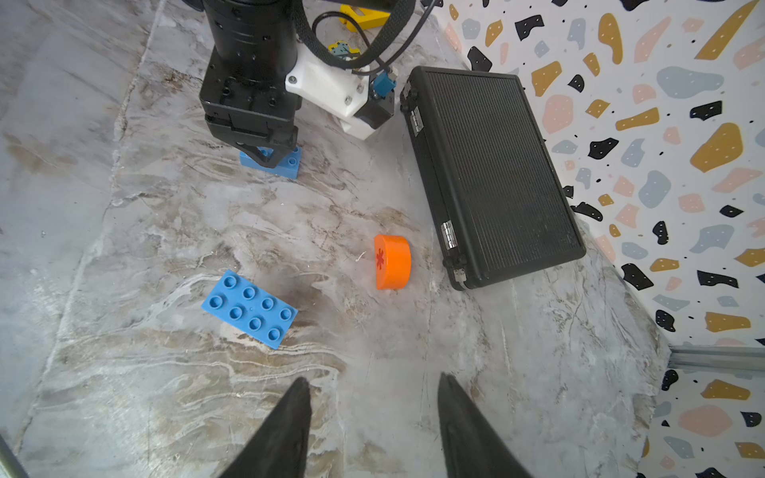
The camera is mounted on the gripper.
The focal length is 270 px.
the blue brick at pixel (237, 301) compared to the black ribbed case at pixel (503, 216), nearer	The blue brick
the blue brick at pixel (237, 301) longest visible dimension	6.3 cm
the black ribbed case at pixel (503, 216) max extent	29.0 cm
